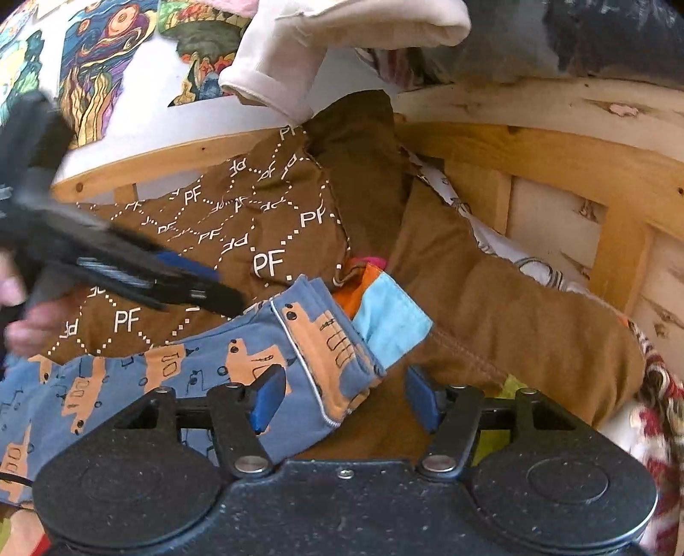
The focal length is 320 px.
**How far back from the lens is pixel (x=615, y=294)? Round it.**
20 cm.

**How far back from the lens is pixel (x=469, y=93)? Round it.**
36 cm.

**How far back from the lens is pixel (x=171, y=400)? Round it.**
8 cm.

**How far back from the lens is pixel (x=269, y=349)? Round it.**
23 cm.

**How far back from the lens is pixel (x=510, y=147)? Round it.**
29 cm.

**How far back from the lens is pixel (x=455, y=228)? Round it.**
27 cm.

